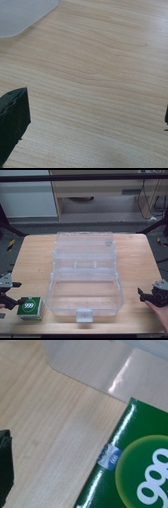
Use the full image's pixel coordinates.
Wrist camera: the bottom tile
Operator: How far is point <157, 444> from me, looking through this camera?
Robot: 15.1 cm
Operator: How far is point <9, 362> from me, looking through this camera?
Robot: 27.5 cm
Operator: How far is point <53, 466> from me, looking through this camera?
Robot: 22.6 cm
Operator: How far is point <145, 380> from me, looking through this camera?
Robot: 20.6 cm
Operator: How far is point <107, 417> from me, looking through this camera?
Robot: 24.5 cm
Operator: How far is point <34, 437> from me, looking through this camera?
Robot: 23.8 cm
